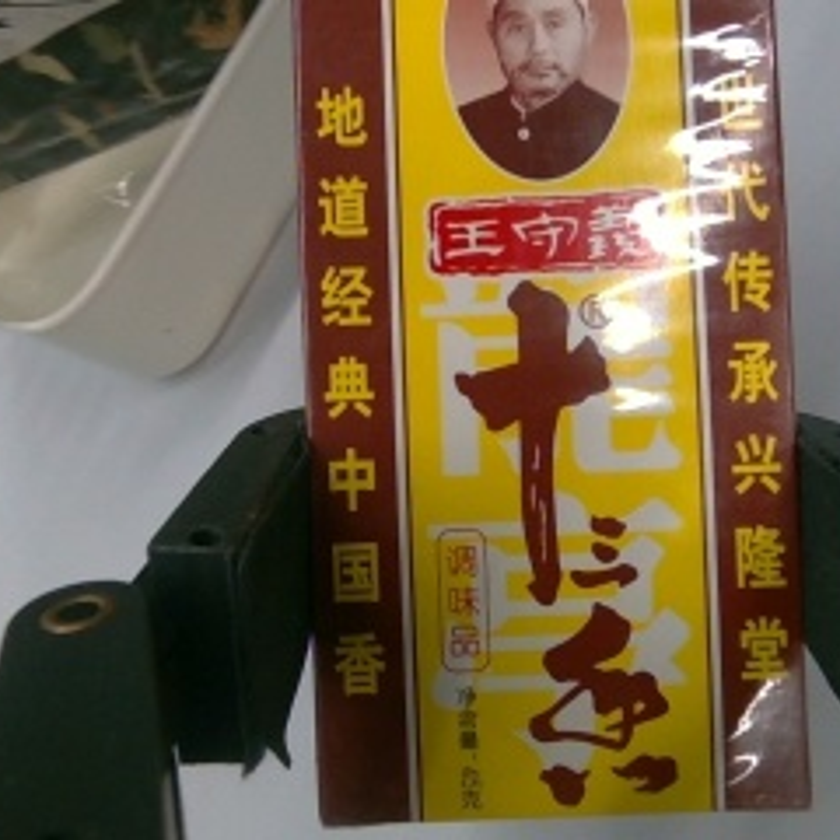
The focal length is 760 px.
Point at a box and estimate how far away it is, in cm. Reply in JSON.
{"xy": [561, 666], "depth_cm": 8.2}
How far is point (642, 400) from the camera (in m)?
0.082
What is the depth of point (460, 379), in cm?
8.2
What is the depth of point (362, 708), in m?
0.083
